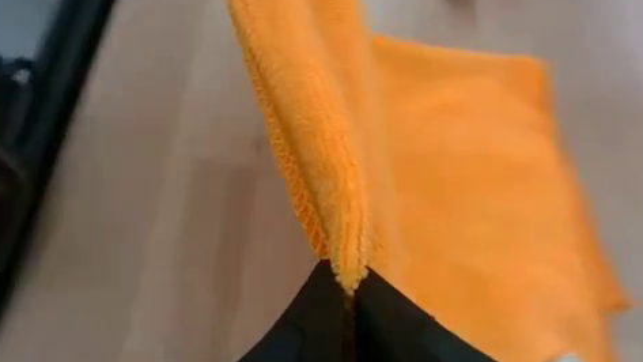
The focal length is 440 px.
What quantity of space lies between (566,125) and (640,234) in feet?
0.29

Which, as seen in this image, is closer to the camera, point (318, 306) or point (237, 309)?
point (318, 306)

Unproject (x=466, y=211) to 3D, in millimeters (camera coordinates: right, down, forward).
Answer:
(88, 19, 268)

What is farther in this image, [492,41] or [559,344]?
[492,41]

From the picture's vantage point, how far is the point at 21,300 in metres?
0.19

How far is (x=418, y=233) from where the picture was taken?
255mm

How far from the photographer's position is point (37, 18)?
24.5 cm

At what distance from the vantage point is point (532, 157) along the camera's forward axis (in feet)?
0.97

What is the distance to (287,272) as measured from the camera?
0.752 feet

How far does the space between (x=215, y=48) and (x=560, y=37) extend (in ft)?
0.88

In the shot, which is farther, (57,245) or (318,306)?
(57,245)

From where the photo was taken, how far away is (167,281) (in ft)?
0.70

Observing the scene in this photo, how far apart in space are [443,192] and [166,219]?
0.16 m

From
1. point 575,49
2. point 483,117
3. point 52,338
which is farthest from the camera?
point 575,49

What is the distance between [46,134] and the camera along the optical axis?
8.67 inches

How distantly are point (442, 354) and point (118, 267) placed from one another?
190mm

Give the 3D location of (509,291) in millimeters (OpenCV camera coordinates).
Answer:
(108, 64, 254)

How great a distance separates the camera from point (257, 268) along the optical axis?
0.741 feet

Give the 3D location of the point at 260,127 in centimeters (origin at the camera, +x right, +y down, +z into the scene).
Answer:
(-3.6, -3.1, 25.9)

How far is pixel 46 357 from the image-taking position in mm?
188

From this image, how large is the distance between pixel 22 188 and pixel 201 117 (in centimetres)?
10.1

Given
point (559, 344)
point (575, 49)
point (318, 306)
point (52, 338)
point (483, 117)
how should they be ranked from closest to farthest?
point (318, 306) < point (52, 338) < point (559, 344) < point (483, 117) < point (575, 49)

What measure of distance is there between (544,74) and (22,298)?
351 mm
